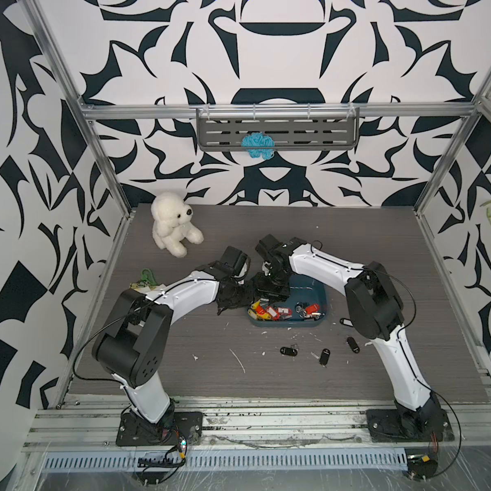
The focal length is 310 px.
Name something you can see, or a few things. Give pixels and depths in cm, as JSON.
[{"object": "white teddy bear", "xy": [172, 216], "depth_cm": 95.5}, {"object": "teal scrunchie", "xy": [258, 140], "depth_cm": 92.4}, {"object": "white slotted cable duct", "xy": [386, 456], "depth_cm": 72.4}]
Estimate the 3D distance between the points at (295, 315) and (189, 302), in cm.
45.1
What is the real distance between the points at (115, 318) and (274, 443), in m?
0.51
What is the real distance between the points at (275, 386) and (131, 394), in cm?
40.4
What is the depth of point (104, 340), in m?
0.48
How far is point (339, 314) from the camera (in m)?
0.95
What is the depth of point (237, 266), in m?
0.77
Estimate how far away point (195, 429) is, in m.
0.75
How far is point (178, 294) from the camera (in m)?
0.56
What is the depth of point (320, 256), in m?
0.69
